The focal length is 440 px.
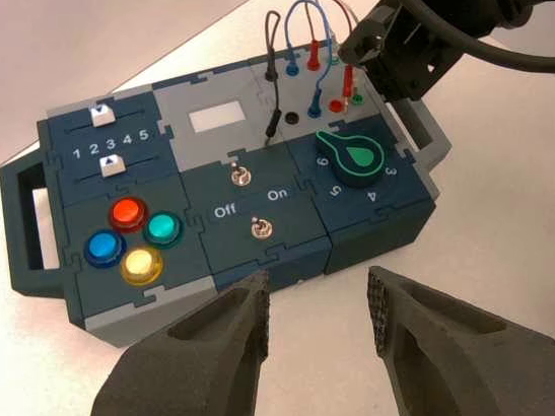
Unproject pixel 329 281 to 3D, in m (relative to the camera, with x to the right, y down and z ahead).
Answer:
(0.052, 0.074, 0.438)

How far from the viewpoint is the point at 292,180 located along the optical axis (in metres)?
0.389

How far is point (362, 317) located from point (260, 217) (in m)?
0.146

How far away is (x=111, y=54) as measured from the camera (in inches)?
20.16

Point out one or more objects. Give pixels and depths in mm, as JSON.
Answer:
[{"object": "box", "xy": [287, 250], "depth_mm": 359}, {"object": "green knob", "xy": [353, 158], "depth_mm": 376}]

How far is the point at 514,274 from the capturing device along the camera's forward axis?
444 millimetres

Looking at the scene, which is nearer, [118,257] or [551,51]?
[118,257]

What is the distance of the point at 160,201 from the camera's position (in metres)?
0.377

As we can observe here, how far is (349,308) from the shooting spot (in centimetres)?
42.6

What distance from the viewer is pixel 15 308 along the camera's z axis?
0.420 m

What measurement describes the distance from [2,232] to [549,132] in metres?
0.632

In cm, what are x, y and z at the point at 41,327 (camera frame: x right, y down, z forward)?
(-22.0, 11.1, 41.3)

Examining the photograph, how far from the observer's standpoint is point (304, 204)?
37.8cm

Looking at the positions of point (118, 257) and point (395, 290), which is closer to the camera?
point (395, 290)

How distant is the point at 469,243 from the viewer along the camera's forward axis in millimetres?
460

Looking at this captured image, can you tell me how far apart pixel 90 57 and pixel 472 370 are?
52.3 cm

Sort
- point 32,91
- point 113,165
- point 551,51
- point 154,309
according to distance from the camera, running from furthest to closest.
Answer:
point 551,51 > point 32,91 > point 113,165 > point 154,309

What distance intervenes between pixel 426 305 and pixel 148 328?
315 mm
